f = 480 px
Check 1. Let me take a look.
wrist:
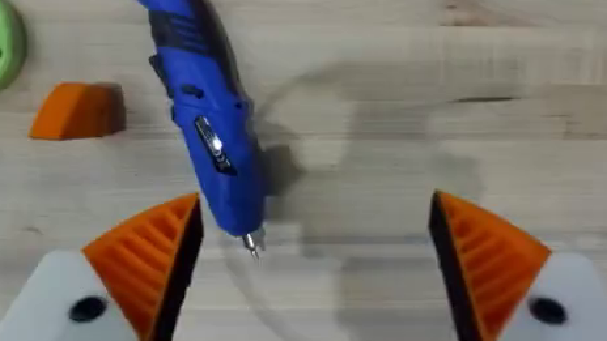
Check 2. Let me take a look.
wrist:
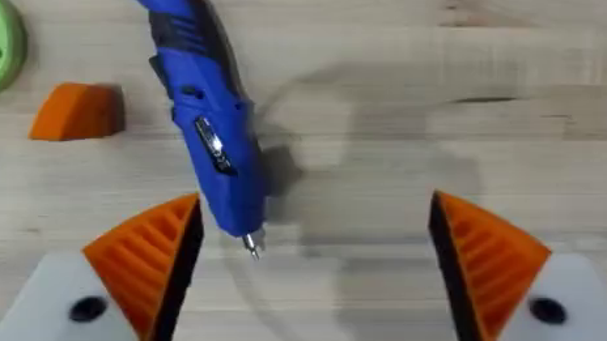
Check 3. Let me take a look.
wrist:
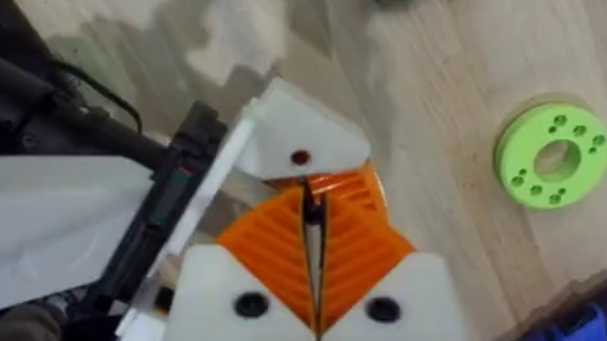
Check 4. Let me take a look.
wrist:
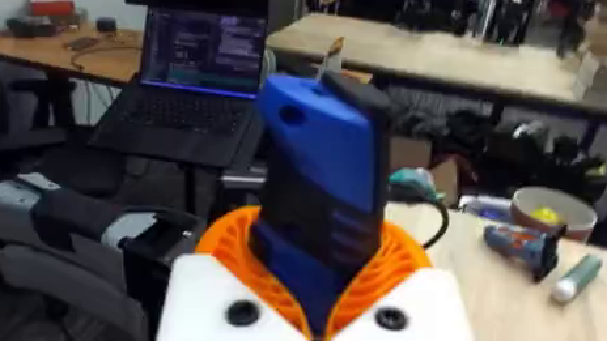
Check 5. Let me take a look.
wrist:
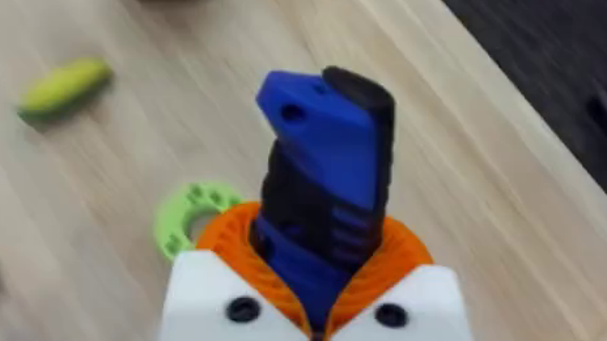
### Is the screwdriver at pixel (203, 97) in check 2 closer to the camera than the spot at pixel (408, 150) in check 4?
Yes

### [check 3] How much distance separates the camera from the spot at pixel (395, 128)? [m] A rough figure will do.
0.40 m

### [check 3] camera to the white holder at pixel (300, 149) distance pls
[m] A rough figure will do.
0.21 m

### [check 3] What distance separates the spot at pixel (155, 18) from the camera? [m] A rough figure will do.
0.37 m

